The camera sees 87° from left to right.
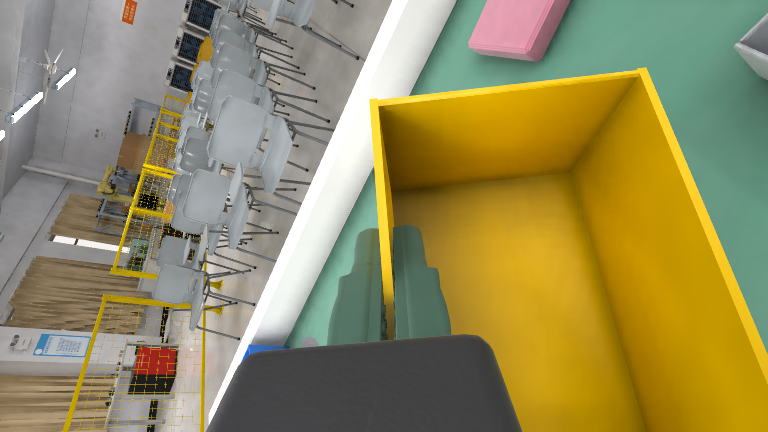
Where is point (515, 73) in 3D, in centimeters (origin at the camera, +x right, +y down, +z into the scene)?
(13.4, -14.6, 41.2)

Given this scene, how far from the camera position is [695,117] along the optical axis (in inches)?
10.34

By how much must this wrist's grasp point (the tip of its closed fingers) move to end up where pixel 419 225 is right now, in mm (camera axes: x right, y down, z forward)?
(16, -7, 37)

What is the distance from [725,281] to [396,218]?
0.431 feet

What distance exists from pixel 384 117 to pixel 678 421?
0.151 m

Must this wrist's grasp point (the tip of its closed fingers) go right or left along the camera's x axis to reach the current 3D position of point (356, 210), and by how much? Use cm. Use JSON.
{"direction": "left", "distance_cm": 4.7}

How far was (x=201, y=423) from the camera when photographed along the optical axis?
3.576 metres

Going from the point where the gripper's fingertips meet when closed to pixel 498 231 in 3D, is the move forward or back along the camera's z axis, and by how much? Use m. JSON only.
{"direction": "forward", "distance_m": 0.032}

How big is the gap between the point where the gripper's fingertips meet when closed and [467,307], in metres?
0.051

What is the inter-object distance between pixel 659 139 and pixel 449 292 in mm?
104

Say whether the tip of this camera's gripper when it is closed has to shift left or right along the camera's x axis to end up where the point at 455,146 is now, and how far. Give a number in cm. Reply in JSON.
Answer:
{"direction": "right", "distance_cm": 2.9}

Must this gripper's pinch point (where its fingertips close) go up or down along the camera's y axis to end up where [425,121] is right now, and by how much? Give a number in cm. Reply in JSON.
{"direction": "up", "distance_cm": 5.0}

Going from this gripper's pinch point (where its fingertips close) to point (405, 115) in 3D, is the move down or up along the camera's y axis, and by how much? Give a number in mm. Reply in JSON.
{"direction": "up", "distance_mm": 51}

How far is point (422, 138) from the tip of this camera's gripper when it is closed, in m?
0.047

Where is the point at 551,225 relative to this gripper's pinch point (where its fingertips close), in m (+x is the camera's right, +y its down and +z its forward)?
(0.080, -0.007, 0.031)

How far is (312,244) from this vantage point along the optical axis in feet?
2.163

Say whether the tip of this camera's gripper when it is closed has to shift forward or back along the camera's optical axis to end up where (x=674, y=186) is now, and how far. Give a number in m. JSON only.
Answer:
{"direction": "back", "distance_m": 0.037}

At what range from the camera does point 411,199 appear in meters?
0.211

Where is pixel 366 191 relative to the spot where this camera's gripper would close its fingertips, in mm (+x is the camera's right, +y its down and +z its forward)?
(-30, -50, 461)

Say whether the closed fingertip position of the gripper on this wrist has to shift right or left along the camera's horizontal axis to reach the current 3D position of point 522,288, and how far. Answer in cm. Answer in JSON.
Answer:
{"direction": "right", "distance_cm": 6.2}
